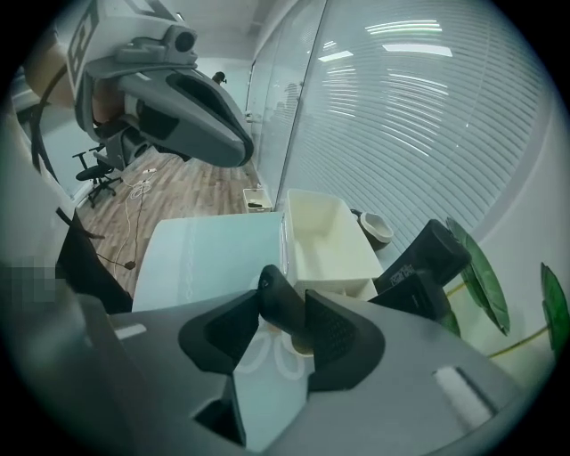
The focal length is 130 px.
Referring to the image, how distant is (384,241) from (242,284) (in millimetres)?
315

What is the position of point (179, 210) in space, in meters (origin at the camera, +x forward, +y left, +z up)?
(1.254, 1.153, 0.165)

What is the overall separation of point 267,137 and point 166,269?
1.725 m

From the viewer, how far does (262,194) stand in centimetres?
158.8

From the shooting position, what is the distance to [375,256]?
0.165m

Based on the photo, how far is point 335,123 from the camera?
51.9 centimetres

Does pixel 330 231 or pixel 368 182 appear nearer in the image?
pixel 330 231

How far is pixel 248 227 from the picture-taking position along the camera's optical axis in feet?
0.988

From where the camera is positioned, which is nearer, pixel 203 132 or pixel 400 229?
pixel 203 132

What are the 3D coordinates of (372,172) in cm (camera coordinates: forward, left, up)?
(40.8, -31.3, 18.9)

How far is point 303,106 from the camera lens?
720 millimetres

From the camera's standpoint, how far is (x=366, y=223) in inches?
11.29

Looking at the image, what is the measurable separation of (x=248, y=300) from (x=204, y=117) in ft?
0.401

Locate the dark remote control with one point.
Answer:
(279, 300)

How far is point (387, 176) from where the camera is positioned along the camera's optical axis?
1.175 ft

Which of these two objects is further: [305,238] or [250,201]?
[250,201]

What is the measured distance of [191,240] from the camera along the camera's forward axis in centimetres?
24.6

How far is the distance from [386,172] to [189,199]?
71.00 inches
